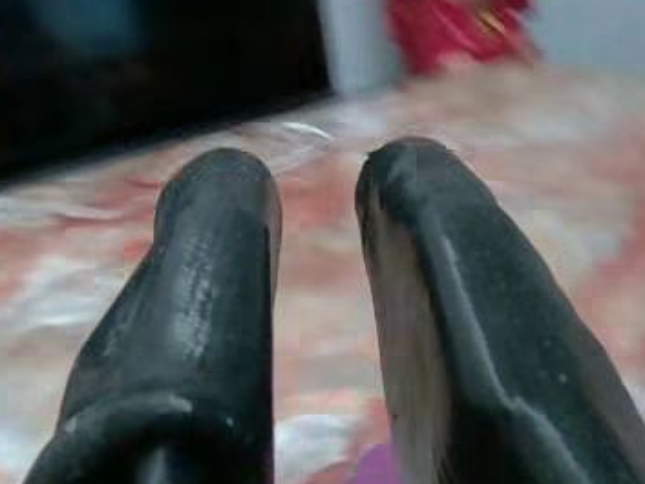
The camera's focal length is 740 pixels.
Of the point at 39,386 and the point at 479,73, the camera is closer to the point at 39,386.
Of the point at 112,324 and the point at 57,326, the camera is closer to the point at 112,324.
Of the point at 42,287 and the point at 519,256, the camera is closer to the point at 519,256.
